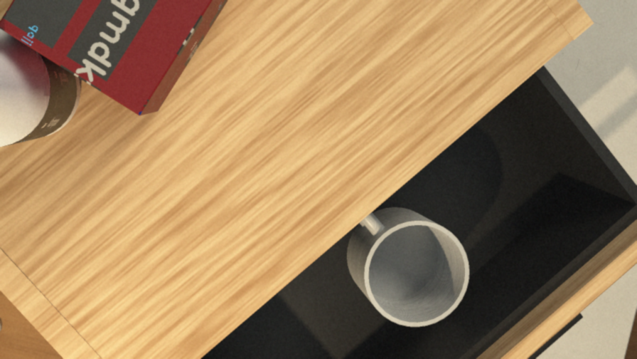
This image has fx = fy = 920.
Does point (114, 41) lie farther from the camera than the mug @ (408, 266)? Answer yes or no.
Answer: No.
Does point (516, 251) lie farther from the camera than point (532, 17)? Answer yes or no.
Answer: Yes.
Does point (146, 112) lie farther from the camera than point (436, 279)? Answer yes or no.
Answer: No.
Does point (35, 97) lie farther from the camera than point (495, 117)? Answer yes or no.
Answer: No.
